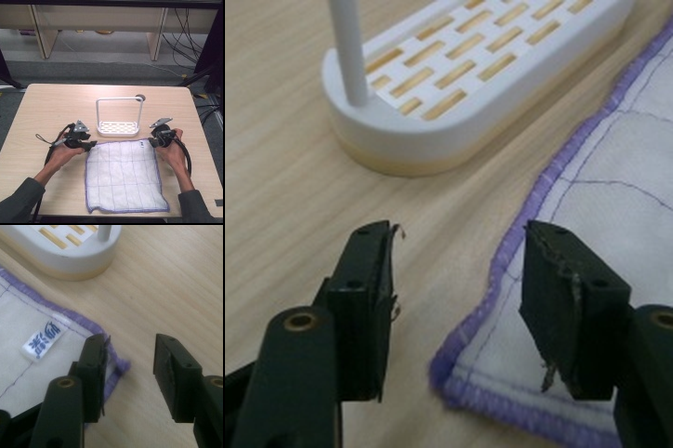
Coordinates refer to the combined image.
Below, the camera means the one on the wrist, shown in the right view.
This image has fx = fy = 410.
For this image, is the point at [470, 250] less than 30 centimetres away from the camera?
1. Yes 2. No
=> 1
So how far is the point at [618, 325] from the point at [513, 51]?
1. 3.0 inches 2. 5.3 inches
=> 2
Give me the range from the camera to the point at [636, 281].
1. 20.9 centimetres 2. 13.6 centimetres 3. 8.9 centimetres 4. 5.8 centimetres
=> 2
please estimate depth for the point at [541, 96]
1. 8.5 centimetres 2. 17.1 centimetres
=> 2
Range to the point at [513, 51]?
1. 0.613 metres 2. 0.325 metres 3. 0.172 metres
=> 3
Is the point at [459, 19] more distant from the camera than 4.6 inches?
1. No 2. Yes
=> 2
